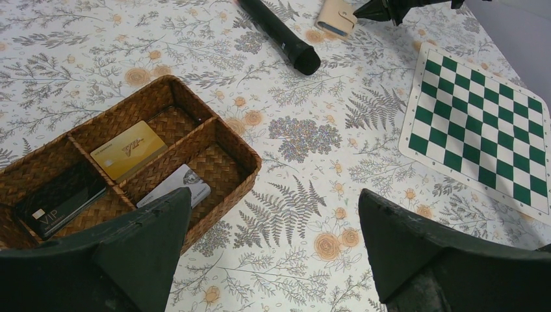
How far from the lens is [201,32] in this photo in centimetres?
53.1

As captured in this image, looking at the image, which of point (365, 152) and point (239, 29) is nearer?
point (365, 152)

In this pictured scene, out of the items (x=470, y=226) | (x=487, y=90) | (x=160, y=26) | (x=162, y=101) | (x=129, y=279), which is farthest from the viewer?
(x=487, y=90)

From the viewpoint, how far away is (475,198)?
1.658 feet

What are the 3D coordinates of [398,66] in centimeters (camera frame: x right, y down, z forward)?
(26.6, -20.2, 60.6)

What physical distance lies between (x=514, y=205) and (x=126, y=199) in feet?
2.122

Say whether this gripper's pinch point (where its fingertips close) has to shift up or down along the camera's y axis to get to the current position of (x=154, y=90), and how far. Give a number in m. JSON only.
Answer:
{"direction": "up", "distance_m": 0.114}

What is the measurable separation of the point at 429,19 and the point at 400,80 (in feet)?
0.827

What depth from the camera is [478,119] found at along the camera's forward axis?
0.589 m

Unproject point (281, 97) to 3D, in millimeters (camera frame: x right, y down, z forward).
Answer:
(8, -112, 507)

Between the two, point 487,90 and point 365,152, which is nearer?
point 365,152

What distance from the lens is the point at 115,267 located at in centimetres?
8.0

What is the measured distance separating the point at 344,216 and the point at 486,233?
265 millimetres

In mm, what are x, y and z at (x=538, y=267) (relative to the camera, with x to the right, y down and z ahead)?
(44, 18, 46)

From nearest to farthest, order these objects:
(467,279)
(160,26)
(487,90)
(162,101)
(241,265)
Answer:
(467,279)
(241,265)
(162,101)
(160,26)
(487,90)

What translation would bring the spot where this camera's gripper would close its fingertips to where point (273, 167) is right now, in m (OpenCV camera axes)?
(-0.003, -0.005, 0.298)

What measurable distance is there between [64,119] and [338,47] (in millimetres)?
512

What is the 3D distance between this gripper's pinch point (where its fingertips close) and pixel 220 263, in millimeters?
267

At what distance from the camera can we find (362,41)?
61.4cm

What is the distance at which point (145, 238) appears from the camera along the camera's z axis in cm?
9.8

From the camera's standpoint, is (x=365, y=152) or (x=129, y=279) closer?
(x=129, y=279)

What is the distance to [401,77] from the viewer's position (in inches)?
23.38

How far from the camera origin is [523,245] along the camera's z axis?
485 mm

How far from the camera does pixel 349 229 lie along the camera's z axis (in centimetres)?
43.2

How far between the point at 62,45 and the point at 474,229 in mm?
764

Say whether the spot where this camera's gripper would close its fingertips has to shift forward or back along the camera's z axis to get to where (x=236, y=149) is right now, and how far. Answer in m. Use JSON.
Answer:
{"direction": "forward", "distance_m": 0.249}

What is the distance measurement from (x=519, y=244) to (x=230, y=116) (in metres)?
0.550
